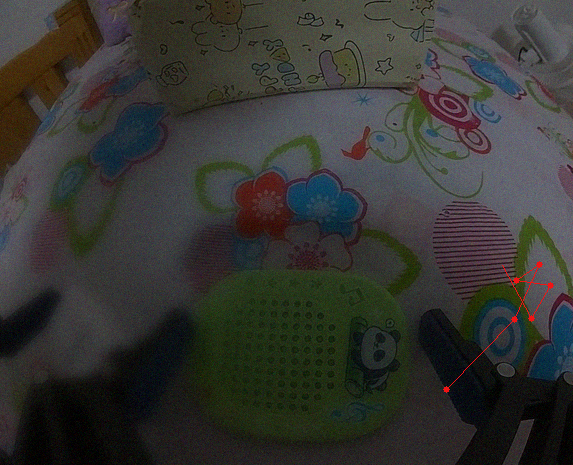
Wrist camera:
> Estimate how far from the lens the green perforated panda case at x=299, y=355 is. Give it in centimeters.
9.9cm
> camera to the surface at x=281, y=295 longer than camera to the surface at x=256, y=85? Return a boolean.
false
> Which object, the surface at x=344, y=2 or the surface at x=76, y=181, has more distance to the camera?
the surface at x=76, y=181
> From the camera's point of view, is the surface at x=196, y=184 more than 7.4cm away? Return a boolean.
true
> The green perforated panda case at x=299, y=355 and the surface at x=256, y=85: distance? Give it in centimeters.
16.9cm
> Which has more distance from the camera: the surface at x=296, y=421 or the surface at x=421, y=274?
the surface at x=421, y=274
